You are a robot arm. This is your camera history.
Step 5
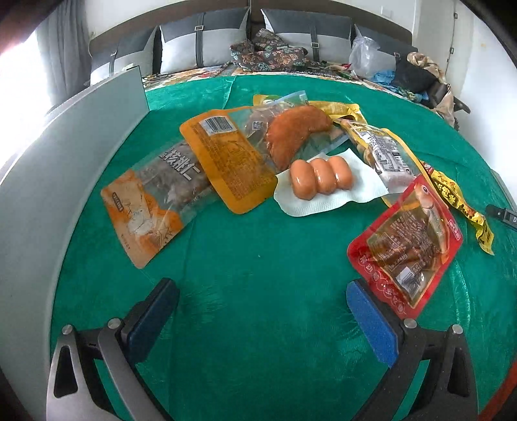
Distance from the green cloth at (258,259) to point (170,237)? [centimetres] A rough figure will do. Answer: Around 6 centimetres.
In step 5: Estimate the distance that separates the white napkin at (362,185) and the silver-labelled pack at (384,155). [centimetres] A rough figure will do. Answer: It comes to 5 centimetres.
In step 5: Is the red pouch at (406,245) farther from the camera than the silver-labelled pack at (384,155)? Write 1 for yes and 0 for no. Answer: 0
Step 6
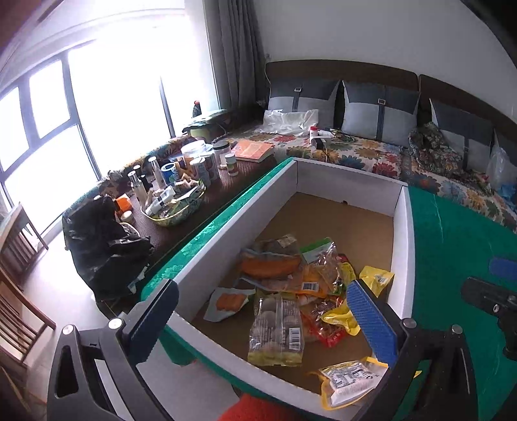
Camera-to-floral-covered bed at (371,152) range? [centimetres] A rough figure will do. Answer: Maybe 94 centimetres.
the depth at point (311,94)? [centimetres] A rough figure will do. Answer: Around 121 centimetres.
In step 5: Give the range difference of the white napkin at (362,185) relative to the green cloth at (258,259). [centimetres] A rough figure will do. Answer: Estimated 2 centimetres.
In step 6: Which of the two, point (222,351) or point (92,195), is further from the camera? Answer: That's point (92,195).
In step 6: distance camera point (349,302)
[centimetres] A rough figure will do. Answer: That's 10 centimetres.
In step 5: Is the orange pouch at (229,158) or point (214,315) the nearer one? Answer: Point (214,315) sits closer.
